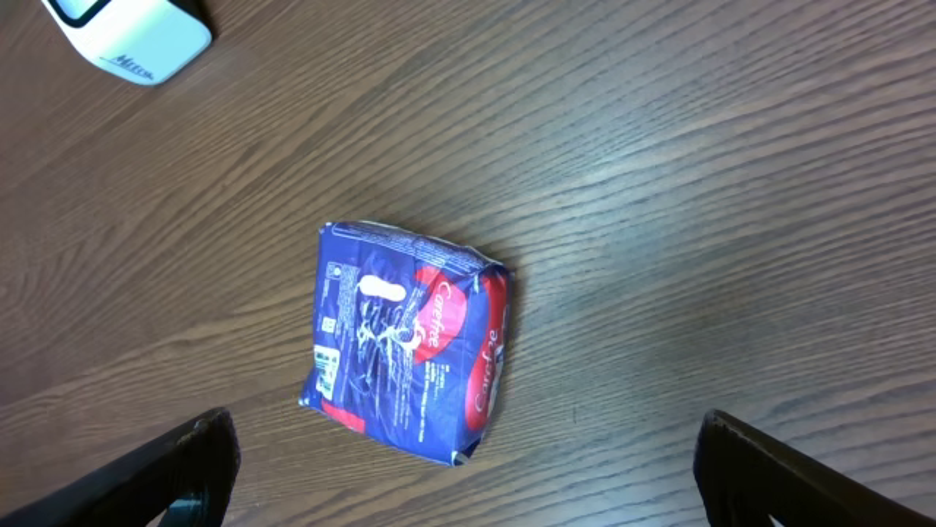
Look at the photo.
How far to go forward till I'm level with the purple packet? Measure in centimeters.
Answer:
Approx. 16.5 cm.
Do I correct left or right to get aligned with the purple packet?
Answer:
That's left.
